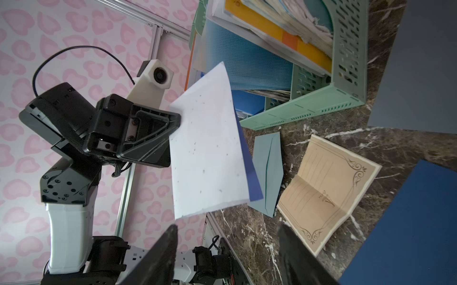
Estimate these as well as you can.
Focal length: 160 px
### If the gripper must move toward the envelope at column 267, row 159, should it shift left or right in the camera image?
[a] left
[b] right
b

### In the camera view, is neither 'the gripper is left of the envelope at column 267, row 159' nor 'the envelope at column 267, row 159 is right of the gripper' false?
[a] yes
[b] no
a

